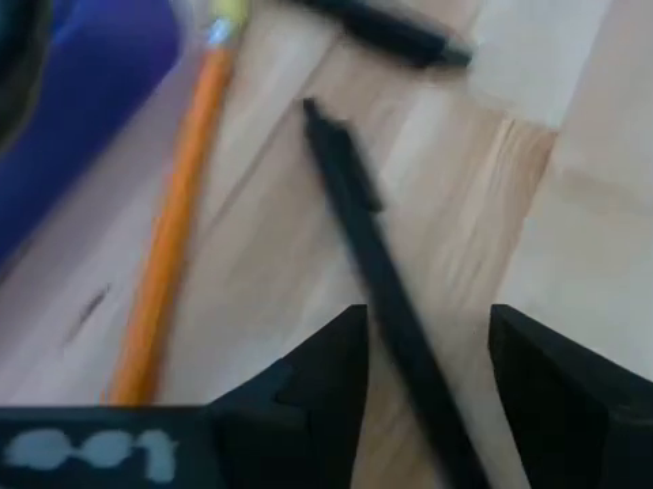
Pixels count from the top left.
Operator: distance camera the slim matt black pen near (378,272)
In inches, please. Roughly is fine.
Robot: Approx. 4 inches.
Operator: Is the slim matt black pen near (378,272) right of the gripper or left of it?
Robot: Left.
